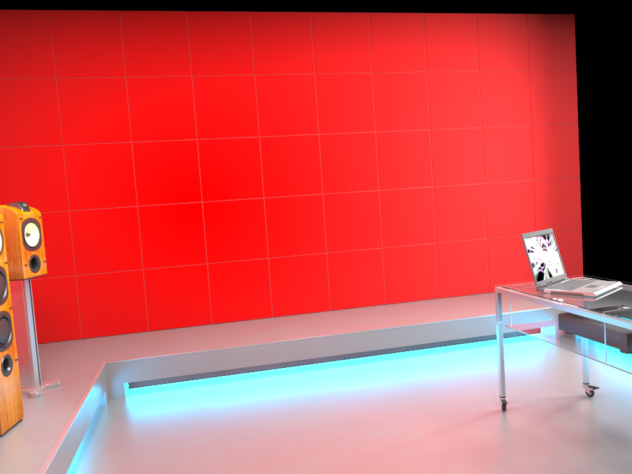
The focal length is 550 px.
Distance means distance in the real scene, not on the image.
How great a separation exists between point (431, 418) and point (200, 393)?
4.96ft

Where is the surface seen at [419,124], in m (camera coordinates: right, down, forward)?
(0.91, -0.98, 4.77)

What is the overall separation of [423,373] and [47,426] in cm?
228

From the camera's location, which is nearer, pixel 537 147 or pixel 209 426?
pixel 209 426

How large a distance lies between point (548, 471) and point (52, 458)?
2.04 metres

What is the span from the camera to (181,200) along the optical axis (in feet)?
14.3

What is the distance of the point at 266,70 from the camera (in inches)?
175

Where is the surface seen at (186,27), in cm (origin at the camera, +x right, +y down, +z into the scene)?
(-102, -165, 430)

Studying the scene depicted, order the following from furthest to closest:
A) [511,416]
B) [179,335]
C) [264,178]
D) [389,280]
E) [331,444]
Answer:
[389,280]
[264,178]
[179,335]
[511,416]
[331,444]

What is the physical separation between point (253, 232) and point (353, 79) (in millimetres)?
1545

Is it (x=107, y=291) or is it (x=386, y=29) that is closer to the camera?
(x=107, y=291)

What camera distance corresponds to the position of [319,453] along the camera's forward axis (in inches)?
103

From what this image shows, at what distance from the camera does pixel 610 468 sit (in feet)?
7.57

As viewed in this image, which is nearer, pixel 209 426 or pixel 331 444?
pixel 331 444

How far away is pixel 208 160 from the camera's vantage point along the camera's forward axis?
4.40 metres

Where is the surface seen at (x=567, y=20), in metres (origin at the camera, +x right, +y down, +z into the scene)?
(2.31, -1.99, 5.03)

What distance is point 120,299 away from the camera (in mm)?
4300

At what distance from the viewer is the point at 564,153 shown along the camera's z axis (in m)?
5.10

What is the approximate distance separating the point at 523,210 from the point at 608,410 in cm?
247

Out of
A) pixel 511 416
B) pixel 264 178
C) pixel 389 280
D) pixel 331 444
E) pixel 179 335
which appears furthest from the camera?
pixel 389 280

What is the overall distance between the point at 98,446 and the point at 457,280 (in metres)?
3.26

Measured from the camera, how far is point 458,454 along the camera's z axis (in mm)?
2516

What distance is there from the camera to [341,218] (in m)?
4.66
